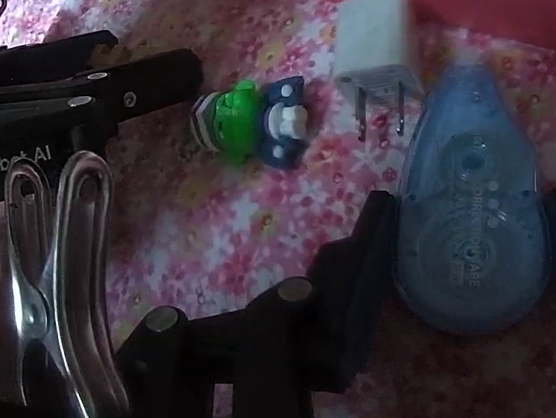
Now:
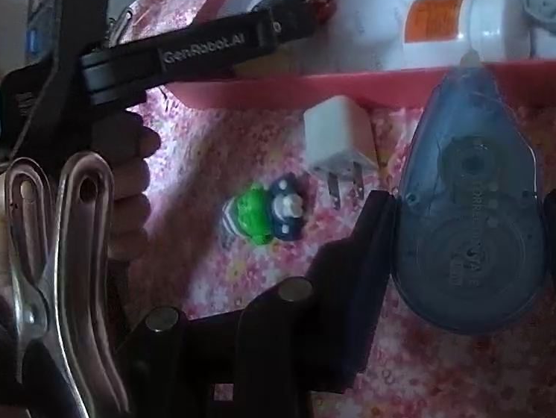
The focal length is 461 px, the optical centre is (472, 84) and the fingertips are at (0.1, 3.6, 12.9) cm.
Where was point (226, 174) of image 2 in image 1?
[203, 61]
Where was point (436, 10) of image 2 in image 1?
out of view
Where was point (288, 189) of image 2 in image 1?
[291, 98]
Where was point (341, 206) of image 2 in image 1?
[365, 136]
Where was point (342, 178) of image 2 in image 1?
[373, 100]
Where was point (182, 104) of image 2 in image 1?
out of view
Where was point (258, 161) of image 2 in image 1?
[250, 54]
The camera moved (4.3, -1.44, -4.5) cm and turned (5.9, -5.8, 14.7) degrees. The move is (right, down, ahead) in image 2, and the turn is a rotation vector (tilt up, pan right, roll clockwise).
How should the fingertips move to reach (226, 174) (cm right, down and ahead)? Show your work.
Same point in image 1: (203, 61)
Lens distortion: too large to triangulate
Estimated depth ≈ 22.4 cm
Right of the camera ≈ -13.5 cm
Down from the camera ≈ 4.9 cm
From the fingertips = (right, down, depth) - fingertips = (-13.5, 4.9, 22.4) - (0.1, 3.6, 12.9) = (-13.6, 1.3, 9.5) cm
Between the fingers? no
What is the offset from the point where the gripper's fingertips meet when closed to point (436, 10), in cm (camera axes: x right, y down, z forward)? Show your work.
Same point in image 1: out of view, so can't triangulate
Estimated depth ≈ 17.9 cm
Right of the camera = (x - centre x) · depth / focal length = (436 - 472) · 17.9 / 461 = -1.4 cm
Down from the camera = (y - centre y) · depth / focal length = (10 - 84) · 17.9 / 461 = -2.9 cm
From the fingertips = (right, down, depth) - fingertips = (-1.4, -2.9, 17.9) - (0.1, 3.6, 12.9) = (-1.5, -6.5, 5.0) cm
Between the fingers? no
